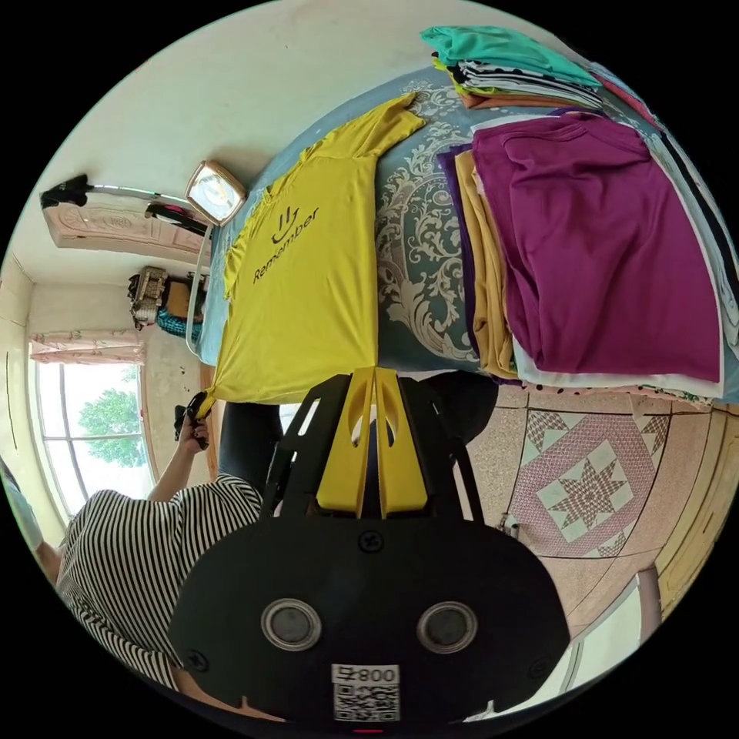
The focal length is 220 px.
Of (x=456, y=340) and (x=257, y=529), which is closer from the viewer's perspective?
(x=257, y=529)

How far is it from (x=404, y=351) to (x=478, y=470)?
2.534 ft

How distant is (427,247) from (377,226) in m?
0.124

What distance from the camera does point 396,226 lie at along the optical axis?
325mm

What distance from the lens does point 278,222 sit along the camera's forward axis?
569 millimetres

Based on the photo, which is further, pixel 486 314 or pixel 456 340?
pixel 456 340

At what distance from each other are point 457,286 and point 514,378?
0.470 ft

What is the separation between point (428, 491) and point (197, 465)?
4.269 meters

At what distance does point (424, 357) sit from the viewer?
0.311 m

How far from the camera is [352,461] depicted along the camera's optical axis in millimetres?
71

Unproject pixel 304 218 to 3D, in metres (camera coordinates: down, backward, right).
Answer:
(-0.431, -0.480, -0.190)

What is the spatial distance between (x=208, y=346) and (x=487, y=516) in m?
1.623

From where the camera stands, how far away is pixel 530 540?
63.8 cm

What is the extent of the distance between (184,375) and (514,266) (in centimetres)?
381.9

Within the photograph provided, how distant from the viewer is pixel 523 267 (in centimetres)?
17.4

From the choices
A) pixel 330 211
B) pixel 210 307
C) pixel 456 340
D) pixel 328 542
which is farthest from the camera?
pixel 210 307

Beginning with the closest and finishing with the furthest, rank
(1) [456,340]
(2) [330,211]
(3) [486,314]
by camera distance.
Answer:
(3) [486,314]
(1) [456,340]
(2) [330,211]

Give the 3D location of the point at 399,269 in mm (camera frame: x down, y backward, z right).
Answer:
(-170, -320, 41)

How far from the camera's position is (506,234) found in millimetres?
177

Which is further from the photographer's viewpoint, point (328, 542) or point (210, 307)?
point (210, 307)

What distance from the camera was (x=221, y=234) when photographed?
100.2cm

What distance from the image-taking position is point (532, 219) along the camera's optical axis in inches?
5.84

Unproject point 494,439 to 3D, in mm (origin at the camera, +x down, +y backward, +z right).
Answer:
(252, -775, 487)
